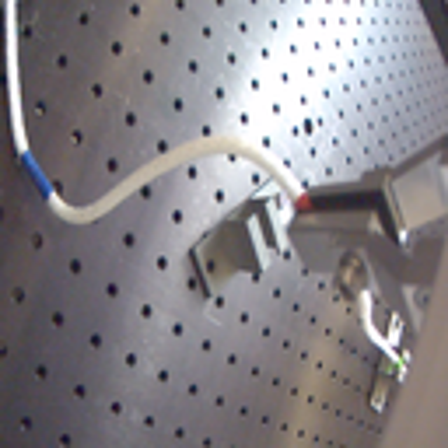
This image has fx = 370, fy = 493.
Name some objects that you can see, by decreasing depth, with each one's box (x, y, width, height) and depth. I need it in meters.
1. metal bracket: [371, 312, 35, 101], 0.385 m
2. metal bracket: [189, 182, 101, 116], 0.239 m

